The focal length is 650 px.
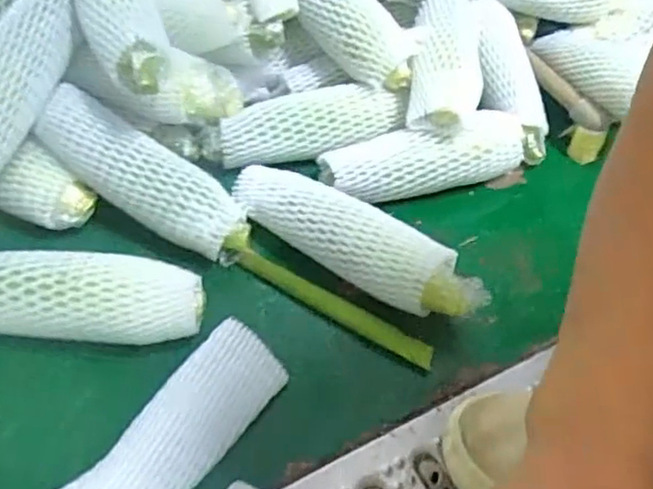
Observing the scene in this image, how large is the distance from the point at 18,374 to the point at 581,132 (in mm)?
597

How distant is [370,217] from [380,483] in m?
0.214

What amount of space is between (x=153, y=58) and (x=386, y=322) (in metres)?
0.298

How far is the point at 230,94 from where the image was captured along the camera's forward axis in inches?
25.21

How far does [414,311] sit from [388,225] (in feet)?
0.254

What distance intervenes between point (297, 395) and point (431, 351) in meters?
0.122

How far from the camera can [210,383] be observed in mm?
500

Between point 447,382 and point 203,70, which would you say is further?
point 203,70

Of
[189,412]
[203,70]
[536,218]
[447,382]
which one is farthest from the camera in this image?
[536,218]

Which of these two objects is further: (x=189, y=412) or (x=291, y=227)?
(x=291, y=227)

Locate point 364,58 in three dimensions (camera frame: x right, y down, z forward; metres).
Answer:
(0.039, -0.187, 0.653)

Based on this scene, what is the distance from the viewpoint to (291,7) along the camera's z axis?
26.14 inches

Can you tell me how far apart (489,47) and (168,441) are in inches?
21.47

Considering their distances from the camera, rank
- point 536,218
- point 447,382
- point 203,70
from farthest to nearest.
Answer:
point 536,218, point 203,70, point 447,382

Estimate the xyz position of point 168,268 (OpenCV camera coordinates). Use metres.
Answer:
(-0.130, 0.019, 0.533)

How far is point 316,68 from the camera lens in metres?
0.712

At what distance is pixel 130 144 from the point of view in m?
0.576

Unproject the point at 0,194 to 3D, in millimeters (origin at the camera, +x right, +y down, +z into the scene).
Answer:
(-294, -45, 584)

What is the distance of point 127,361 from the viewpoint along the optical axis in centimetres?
52.3

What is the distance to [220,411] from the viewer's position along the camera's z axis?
1.617 feet

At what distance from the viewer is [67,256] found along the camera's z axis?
1.702 feet

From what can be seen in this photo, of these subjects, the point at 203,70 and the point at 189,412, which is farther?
the point at 203,70

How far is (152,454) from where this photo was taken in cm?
46.4
